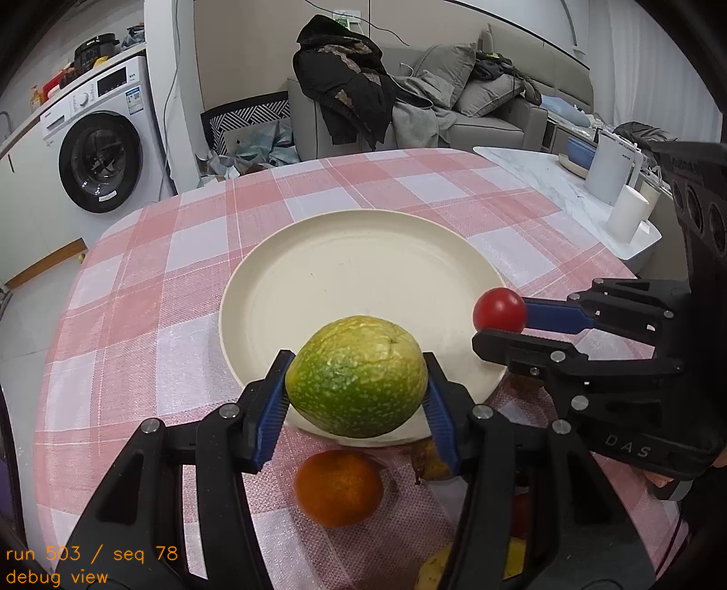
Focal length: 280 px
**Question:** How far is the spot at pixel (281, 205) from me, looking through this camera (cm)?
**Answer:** The camera sees the spot at pixel (281, 205) at a depth of 30.9 cm.

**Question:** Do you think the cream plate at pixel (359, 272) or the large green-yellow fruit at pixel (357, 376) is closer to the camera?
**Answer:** Between the cream plate at pixel (359, 272) and the large green-yellow fruit at pixel (357, 376), the one closer to the camera is the large green-yellow fruit.

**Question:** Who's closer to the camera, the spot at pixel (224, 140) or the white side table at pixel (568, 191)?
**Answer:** Between the spot at pixel (224, 140) and the white side table at pixel (568, 191), the one that comes first in depth is the white side table at pixel (568, 191).

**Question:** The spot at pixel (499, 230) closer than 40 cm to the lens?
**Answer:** Yes.

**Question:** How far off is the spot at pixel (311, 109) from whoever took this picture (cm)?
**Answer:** Seen from the camera, the spot at pixel (311, 109) lies at a depth of 91.4 cm.

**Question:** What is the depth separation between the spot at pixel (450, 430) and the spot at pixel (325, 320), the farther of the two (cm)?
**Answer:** Along the optical axis, the spot at pixel (325, 320) lies beyond the spot at pixel (450, 430) by 11.7 cm.

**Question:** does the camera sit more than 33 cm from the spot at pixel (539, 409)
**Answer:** No.

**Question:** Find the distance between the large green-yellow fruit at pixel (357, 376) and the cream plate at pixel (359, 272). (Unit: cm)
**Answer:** distance from the large green-yellow fruit at pixel (357, 376) to the cream plate at pixel (359, 272) is roughly 14.4 cm

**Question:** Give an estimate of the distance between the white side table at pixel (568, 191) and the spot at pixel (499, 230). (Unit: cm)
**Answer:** The 3D distance between the white side table at pixel (568, 191) and the spot at pixel (499, 230) comes to 62.8 cm.

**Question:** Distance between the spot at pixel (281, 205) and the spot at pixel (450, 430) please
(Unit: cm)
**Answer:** As the crow flies, the spot at pixel (281, 205) to the spot at pixel (450, 430) is 29.6 cm.

